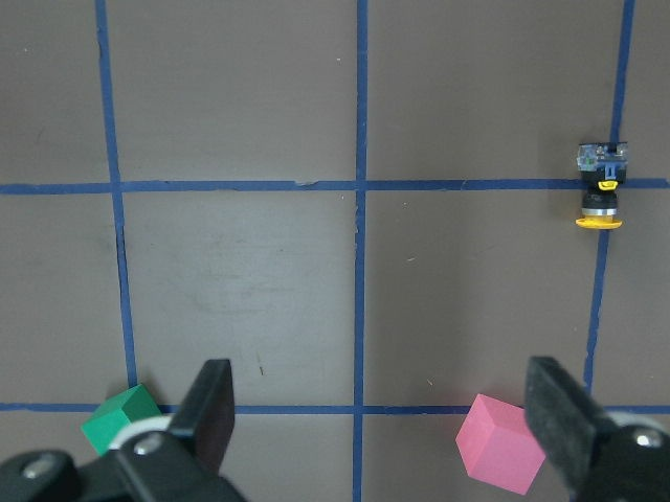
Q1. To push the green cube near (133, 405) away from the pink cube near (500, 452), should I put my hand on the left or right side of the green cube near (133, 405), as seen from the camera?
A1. right

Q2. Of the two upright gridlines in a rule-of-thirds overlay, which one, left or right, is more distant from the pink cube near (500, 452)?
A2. left

